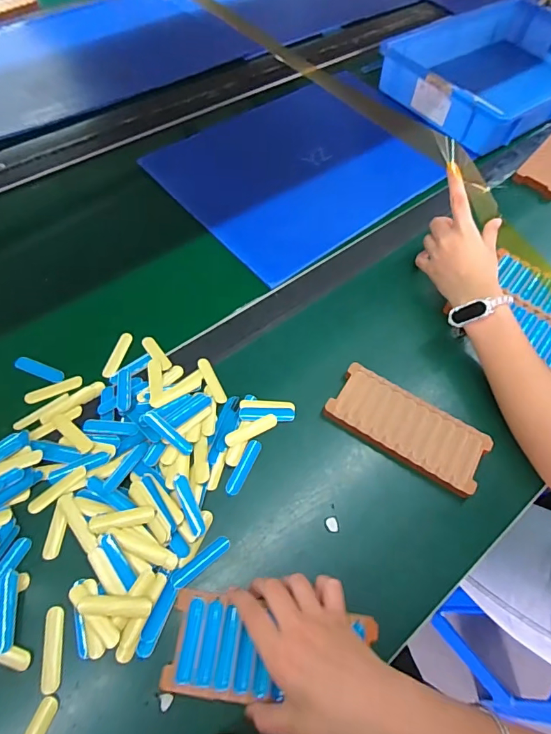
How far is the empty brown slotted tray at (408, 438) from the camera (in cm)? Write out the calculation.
Edges: (329, 400), (477, 485)
Physical size ≈ 19.3 cm
Apparent size = √((477 − 329)² + (485 − 400)²) = 171 px
Focal length ≈ 420 px
Depth = focal length × physical size ÷ apparent size = 420 × 19.3 ÷ 171 = 47.4 cm
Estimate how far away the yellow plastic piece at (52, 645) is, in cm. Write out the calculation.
Edges: (56, 606), (49, 696)
Physical size ≈ 7.8 cm
Apparent size = √((56 − 49)² + (696 − 606)²) = 90 px
Depth = focal length × physical size ÷ apparent size = 420 × 7.8 ÷ 90 = 36.4 cm
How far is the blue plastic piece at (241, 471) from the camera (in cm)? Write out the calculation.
Edges: (257, 441), (228, 495)
Physical size ≈ 6.6 cm
Apparent size = √((257 − 228)² + (495 − 441)²) = 61 px
Depth = focal length × physical size ÷ apparent size = 420 × 6.6 ÷ 61 = 45.4 cm
